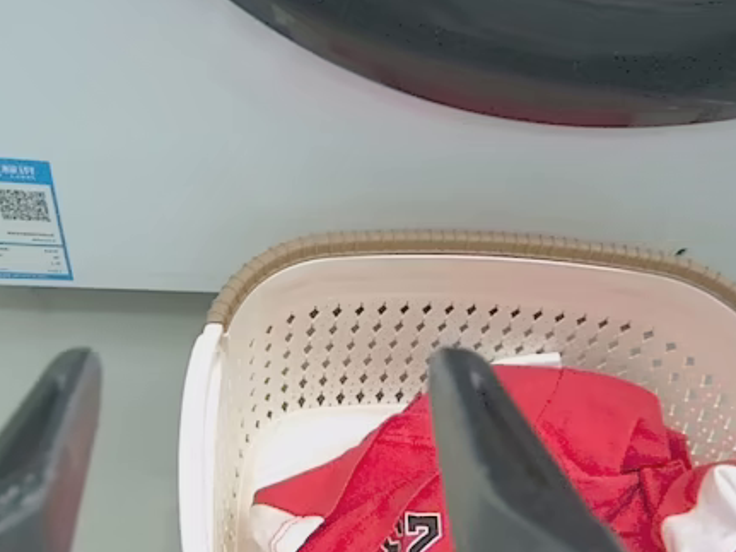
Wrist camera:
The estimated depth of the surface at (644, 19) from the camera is 35cm.
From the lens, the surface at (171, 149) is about 42cm away.
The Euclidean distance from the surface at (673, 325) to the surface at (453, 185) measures 14cm.
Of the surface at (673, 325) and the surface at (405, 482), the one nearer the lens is the surface at (405, 482).
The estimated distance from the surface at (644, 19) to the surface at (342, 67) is 12cm.
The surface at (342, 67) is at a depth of 35cm.
